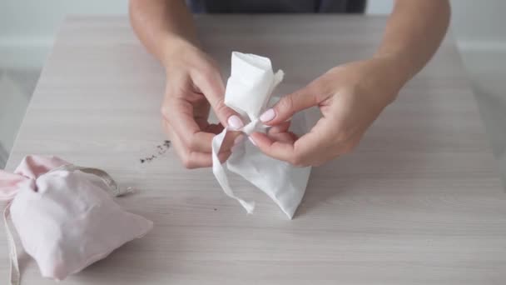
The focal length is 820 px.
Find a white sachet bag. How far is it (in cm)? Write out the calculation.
Location: (247, 155)
Edges: (242, 53), (290, 218)
Apparent span = √((290 - 242)² + (218 - 53)²) = 172 px
True span ≈ 15.5 cm
Distance = focal length · true span / apparent span = 820 · 15.5 / 172 = 73.9 cm
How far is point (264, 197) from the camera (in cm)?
76.3
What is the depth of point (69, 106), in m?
0.85
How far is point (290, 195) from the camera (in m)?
0.74
